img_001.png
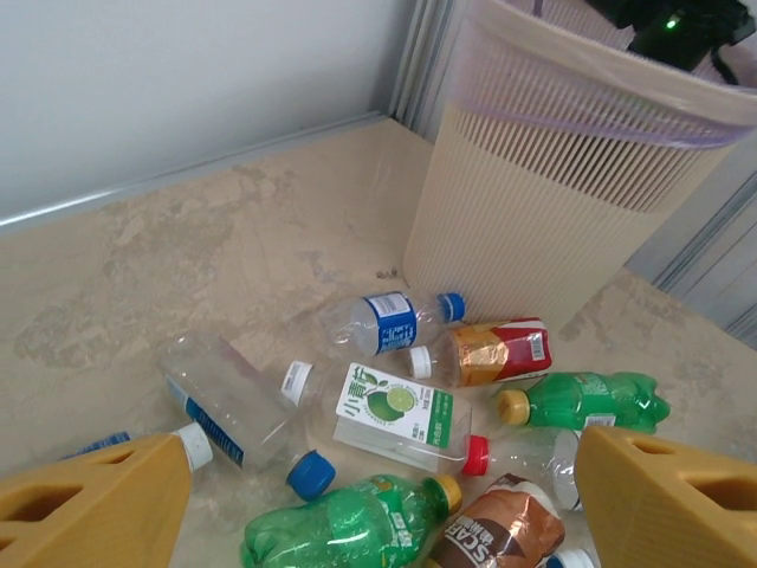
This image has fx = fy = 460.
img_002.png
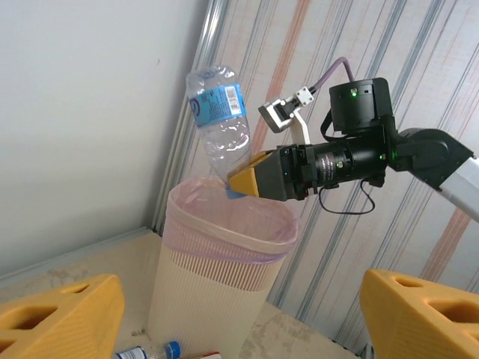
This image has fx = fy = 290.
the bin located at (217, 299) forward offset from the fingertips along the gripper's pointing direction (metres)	0.285
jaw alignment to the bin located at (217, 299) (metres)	0.036 to the left, 0.333 down
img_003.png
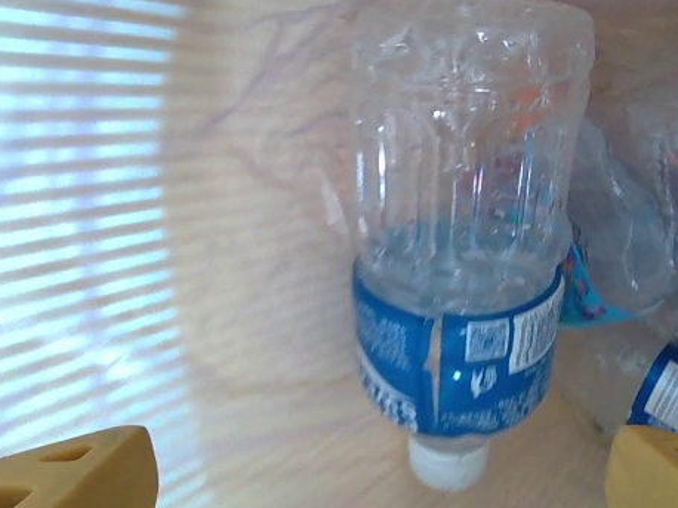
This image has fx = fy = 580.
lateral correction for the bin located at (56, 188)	left
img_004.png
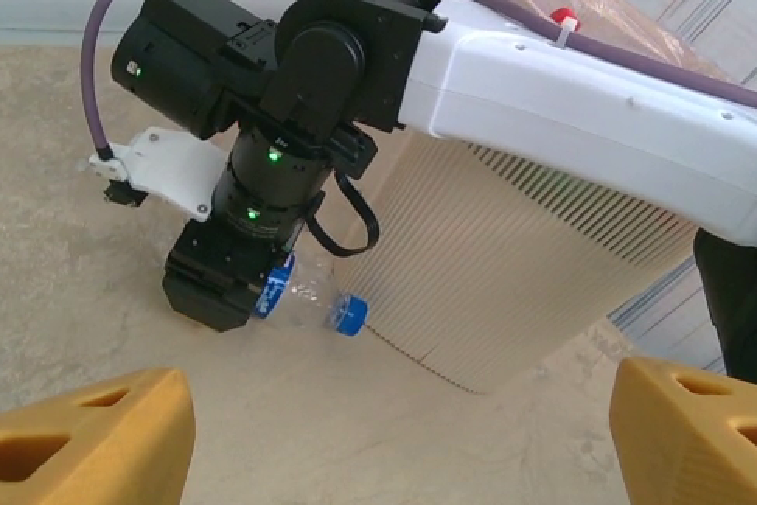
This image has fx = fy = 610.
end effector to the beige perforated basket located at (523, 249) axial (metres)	0.302
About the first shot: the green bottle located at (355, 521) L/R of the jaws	left
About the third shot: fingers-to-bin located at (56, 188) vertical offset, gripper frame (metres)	0.030 up
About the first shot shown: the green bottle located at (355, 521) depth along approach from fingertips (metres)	0.125
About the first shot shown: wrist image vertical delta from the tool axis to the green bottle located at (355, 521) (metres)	0.193 down
